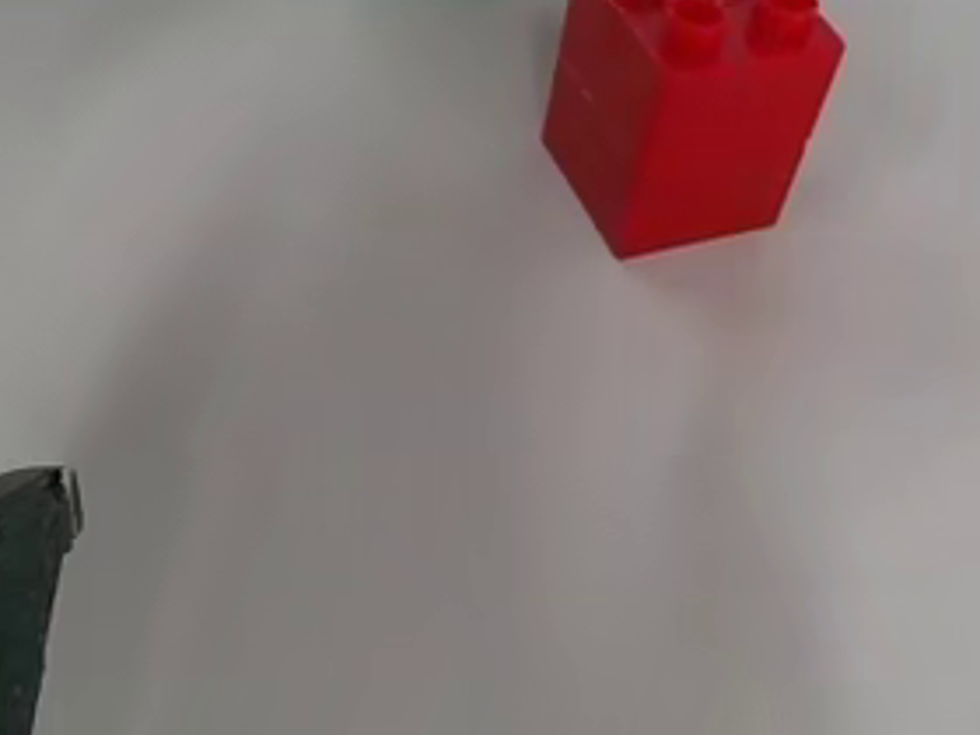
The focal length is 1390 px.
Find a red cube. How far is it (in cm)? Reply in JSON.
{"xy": [701, 57], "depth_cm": 20.2}
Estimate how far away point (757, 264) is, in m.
0.238
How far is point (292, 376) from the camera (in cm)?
21.3
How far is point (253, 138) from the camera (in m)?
0.246
